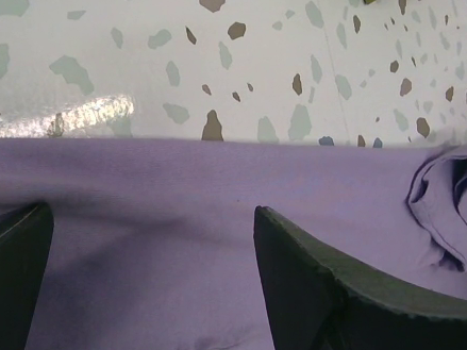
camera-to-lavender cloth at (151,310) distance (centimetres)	17
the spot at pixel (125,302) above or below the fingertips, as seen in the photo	below
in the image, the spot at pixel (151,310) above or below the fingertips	below
